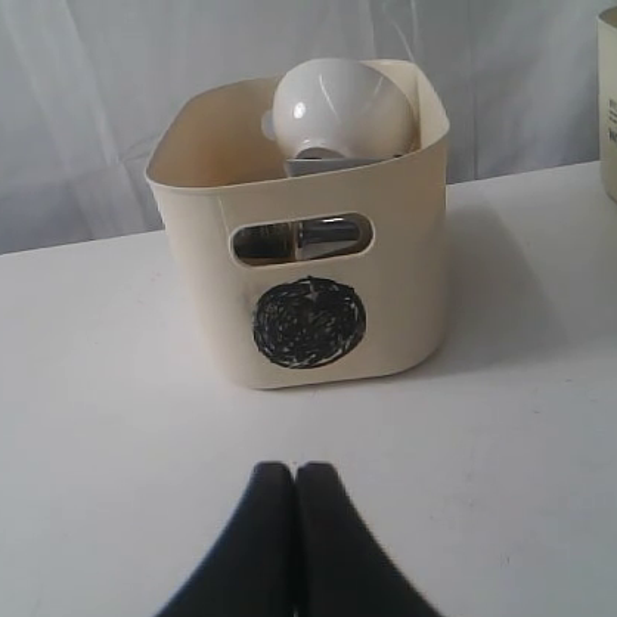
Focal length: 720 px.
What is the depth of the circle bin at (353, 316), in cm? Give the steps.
True span ≈ 15.6 cm
Edges: (172, 249), (444, 208)
Apparent span = √((444 - 172)² + (249 - 208)²) = 275 px
Distance from the camera = focal length · true span / apparent span = 720 · 15.6 / 275 = 40.8 cm
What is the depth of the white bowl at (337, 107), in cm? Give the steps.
True span ≈ 10.2 cm
Edges: (273, 109), (411, 109)
Apparent span = 411 - 273 = 138 px
Distance from the camera = focal length · true span / apparent span = 720 · 10.2 / 138 = 53.2 cm
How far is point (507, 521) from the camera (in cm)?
34.0
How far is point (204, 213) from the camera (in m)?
0.38
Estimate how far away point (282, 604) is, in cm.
8.0
